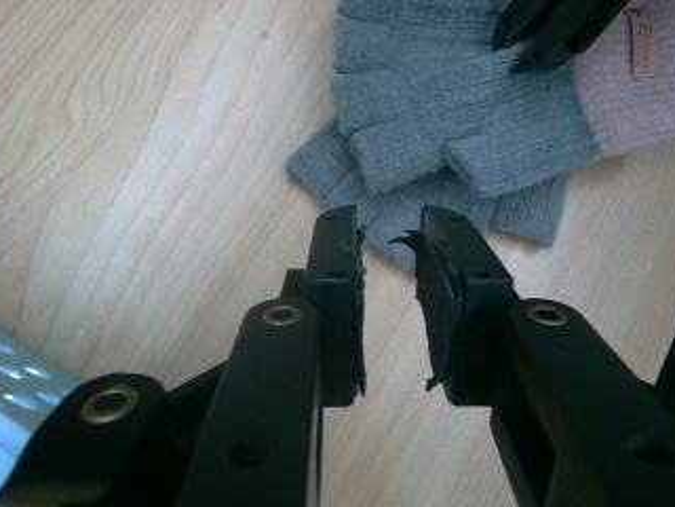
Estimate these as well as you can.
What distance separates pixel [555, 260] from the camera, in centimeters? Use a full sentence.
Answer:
From the viewpoint of this photo, pixel [555, 260] is 20.1 centimeters away.
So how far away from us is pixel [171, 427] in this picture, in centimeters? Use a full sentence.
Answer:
In this image, the depth of pixel [171, 427] is roughly 6.6 centimeters.
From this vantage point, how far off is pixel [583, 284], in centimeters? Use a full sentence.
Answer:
Pixel [583, 284] lies at roughly 19.9 centimeters from the camera.
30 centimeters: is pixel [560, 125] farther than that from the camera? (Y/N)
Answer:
N
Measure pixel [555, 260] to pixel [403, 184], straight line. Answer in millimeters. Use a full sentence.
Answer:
distance from pixel [555, 260] to pixel [403, 184] is roughly 77 millimeters
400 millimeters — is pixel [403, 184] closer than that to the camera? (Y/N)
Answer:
Y
